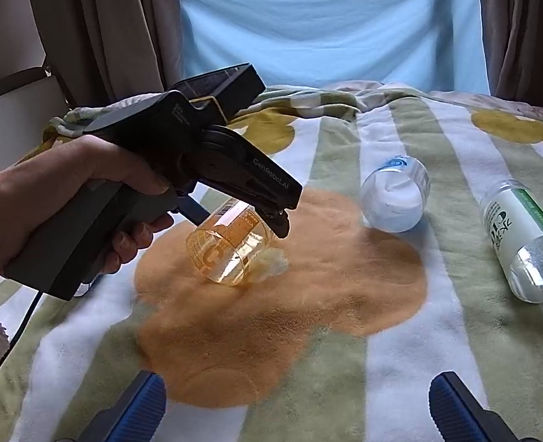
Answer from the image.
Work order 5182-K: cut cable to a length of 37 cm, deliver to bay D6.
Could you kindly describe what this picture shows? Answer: A person's hand holds a black handheld device over a patterned cloth with a few see-through containers on it, while two dark gripper tips show at the bottom edge.
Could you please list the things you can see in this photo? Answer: There is a hand holding a black device, an amber see-through container, two other clear containers, a patterned cloth, curtains and two dark gripper tips.
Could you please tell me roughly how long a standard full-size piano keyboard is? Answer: A standard 88-key piano keyboard is about 122 cm long.
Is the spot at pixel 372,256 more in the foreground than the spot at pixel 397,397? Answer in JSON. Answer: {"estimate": false}
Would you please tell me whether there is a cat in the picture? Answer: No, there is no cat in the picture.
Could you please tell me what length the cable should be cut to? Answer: 37 cm
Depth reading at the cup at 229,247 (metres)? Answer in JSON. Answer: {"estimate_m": 0.283}
